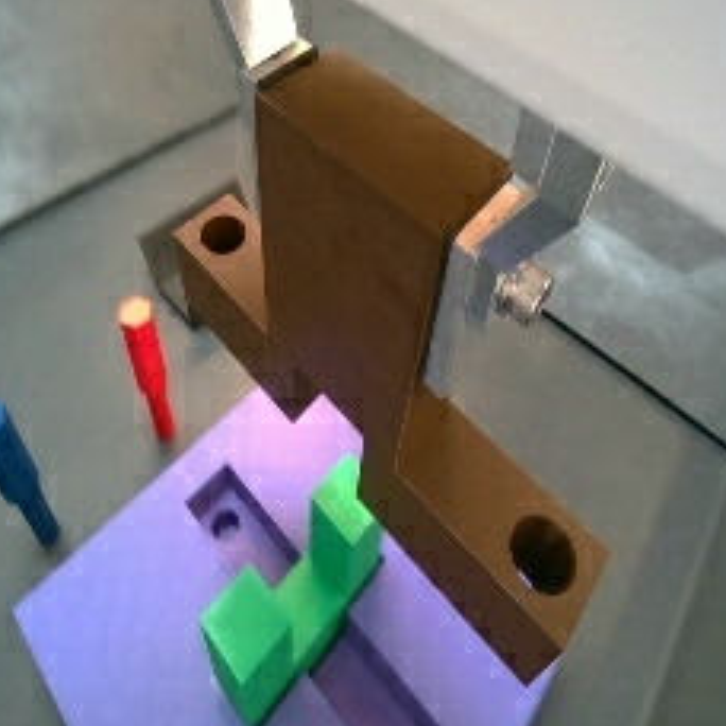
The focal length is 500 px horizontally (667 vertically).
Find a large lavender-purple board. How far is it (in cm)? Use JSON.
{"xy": [113, 635], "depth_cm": 26.9}
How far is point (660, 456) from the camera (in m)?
0.41
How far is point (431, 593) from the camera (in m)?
0.29
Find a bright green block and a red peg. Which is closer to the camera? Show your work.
Bright green block: pixel (249, 635), depth ≈ 21.9 cm
Red peg: pixel (138, 323), depth ≈ 32.7 cm
Depths: 21.9 < 32.7
Closer: bright green block
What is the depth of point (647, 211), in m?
0.46
